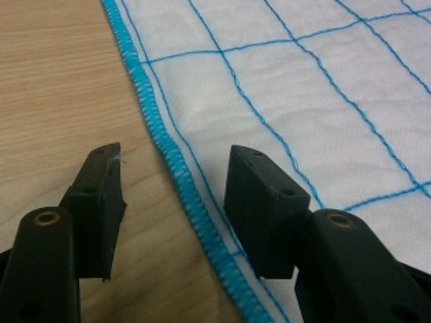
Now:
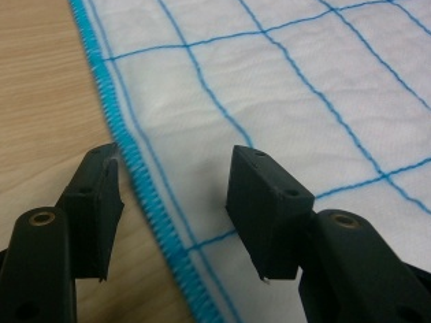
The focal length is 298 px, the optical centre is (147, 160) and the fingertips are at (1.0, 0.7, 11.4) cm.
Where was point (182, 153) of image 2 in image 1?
[223, 160]
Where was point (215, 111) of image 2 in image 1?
[253, 118]
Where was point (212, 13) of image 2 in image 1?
[244, 19]
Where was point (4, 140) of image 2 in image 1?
[45, 140]
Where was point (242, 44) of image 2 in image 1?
[275, 52]
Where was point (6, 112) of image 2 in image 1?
[45, 113]
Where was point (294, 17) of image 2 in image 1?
[324, 26]
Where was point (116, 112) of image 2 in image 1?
[156, 116]
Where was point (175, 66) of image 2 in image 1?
[212, 71]
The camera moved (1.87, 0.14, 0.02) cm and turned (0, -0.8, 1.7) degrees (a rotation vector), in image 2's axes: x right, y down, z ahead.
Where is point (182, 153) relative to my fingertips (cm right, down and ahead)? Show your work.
In image 1: (223, 160)
Lens distortion: small
Corrected for the turn = (223, 160) rotated by (0, 0.8, -1.7) degrees = (227, 158)
Disparity in x = 227 - 182 = 45 px
Pixels from centre = 227 - 147 = 80 px
Depth = (focal length * move right - pixels from centre * move ahead) / disparity = (298 * 1.87 - 80 * 0.02) / 45 = (557.26 - 1.6) / 45 = 555.66 / 45 = 12.3 cm
Right of the camera = (x - centre x) * depth / focal length = (182 - 147) * 12.3 / 298 = 1.4 cm
Down from the camera = (y - centre y) * depth / focal length = (153 - 160) * 12.3 / 298 = -0.3 cm
From the fingertips = (right, down, depth) - fingertips = (1.4, -0.3, 12.3) - (1.0, 0.7, 11.4) = (0.4, -1.0, 0.9) cm
If I closed now, would that point be between the fingertips? maybe
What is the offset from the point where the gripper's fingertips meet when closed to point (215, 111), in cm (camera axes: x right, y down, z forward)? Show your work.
In image 1: (253, 118)
Lens distortion: small
Corrected for the turn = (253, 118) rotated by (0, 0.8, -1.7) degrees = (256, 115)
Disparity in x = 256 - 215 = 41 px
Pixels from centre = 256 - 147 = 109 px
Depth = (focal length * move right - pixels from centre * move ahead) / disparity = (298 * 1.87 - 109 * 0.02) / 41 = (557.26 - 2.18) / 41 = 555.08 / 41 = 13.5 cm
Right of the camera = (x - centre x) * depth / focal length = (215 - 147) * 13.5 / 298 = 3.1 cm
Down from the camera = (y - centre y) * depth / focal length = (111 - 160) * 13.5 / 298 = -2.2 cm
From the fingertips = (right, down, depth) - fingertips = (3.1, -2.2, 13.5) - (1.0, 0.7, 11.4) = (2.1, -2.9, 2.1) cm
If I closed now, would that point be between the fingertips? no
